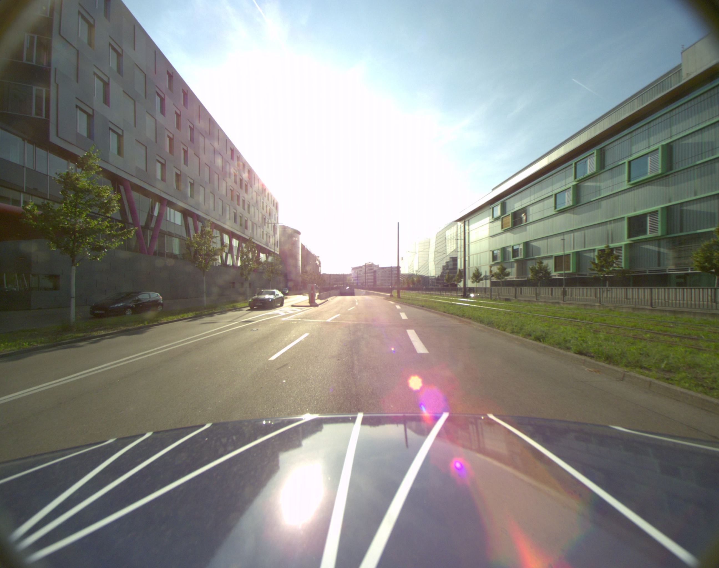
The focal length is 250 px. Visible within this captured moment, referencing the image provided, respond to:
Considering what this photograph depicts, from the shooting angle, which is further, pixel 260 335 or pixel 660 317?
pixel 660 317

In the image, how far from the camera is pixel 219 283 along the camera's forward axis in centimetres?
4111

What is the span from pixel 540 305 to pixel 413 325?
12.2 meters

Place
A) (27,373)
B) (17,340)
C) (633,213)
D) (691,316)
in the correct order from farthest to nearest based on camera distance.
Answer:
(633,213) → (691,316) → (17,340) → (27,373)

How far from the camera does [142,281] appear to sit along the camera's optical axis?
2568cm

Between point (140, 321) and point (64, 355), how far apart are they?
649cm

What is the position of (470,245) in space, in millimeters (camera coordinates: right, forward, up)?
(32931, 75744, 12511)

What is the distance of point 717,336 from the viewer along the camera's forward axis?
280 inches

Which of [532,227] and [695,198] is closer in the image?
[695,198]

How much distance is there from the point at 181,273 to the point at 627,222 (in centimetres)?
5747

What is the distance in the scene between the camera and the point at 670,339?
669cm

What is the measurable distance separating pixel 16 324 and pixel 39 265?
28.6 ft

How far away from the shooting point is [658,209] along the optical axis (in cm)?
2927

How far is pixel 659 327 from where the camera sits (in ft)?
27.7

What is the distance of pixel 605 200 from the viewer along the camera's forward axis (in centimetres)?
3604

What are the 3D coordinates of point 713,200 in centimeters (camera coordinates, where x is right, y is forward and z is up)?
(3563, 2549, 873)

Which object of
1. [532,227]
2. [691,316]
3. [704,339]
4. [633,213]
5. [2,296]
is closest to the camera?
[704,339]

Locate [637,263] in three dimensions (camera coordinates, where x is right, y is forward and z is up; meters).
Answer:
(35.20, 32.20, 3.00)

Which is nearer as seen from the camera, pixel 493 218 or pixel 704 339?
pixel 704 339

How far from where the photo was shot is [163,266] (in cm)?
2865

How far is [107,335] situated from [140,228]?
22.5 meters

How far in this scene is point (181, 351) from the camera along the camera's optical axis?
22.0 ft

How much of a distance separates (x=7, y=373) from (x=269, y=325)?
679cm
